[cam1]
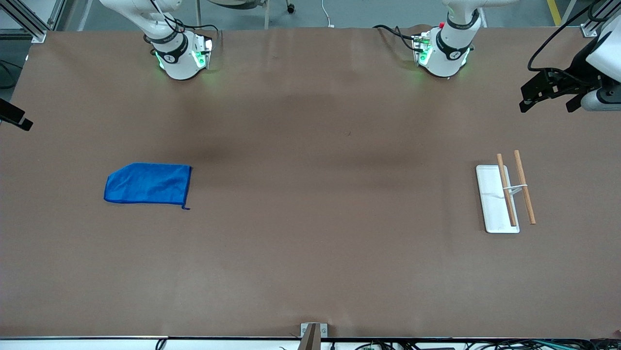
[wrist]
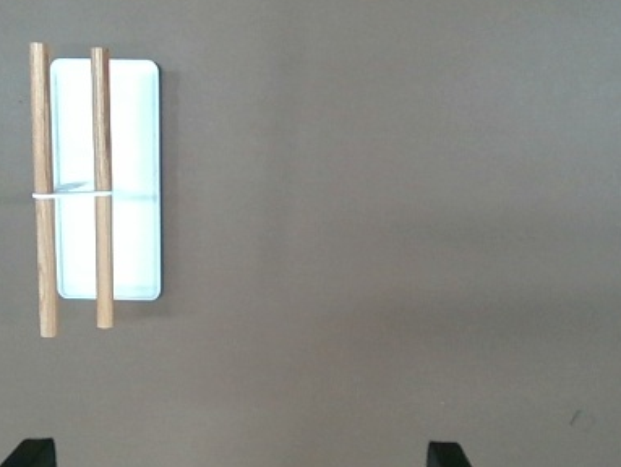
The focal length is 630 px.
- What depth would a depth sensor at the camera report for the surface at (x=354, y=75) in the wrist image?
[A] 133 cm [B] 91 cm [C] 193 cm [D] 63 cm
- [D] 63 cm
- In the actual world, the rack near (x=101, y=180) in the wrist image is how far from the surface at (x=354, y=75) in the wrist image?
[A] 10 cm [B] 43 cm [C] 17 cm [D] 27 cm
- [D] 27 cm
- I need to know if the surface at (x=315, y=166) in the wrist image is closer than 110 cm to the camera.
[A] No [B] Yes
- [B] Yes
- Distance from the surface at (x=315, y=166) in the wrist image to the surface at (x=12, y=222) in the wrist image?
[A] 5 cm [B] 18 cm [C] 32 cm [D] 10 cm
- [C] 32 cm
